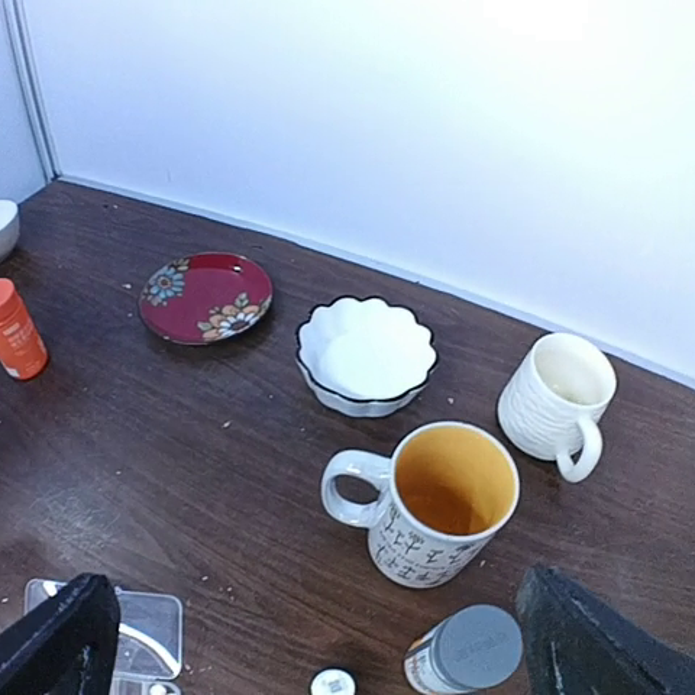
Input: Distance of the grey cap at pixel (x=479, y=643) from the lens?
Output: 23.4cm
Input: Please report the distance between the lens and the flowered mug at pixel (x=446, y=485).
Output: 36.8cm
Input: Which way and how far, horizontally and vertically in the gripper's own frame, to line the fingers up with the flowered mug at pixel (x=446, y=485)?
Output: right by 10.5cm, then down by 16.4cm
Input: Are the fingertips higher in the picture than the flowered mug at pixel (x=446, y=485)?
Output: no
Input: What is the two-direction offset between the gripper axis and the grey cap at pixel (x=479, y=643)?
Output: right by 9.5cm, then down by 16.5cm
